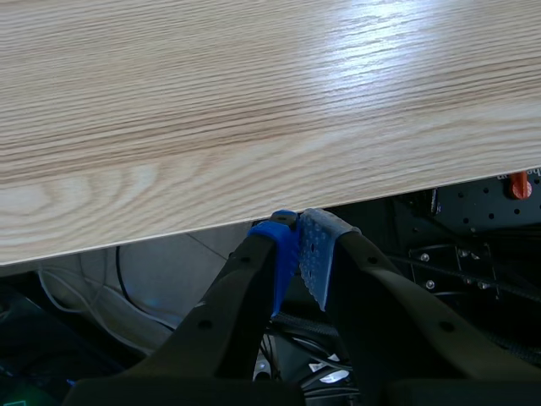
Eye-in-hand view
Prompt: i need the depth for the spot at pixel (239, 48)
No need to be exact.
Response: Roughly 6 in.

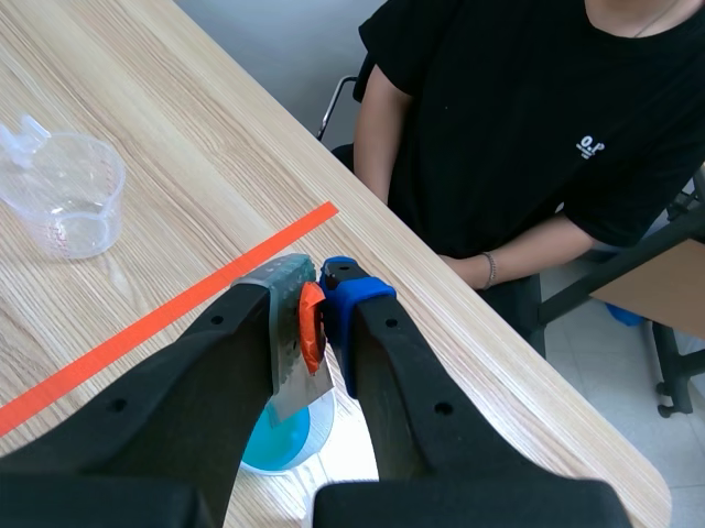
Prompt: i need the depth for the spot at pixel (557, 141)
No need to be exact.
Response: Roughly 24 in.

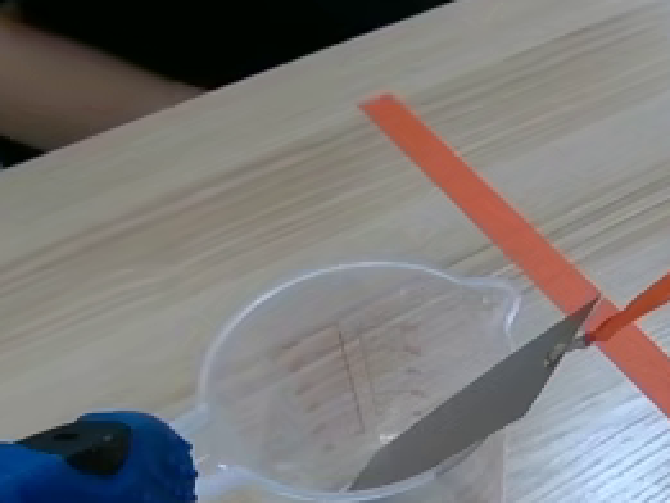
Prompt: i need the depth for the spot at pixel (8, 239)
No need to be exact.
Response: Roughly 20 in.

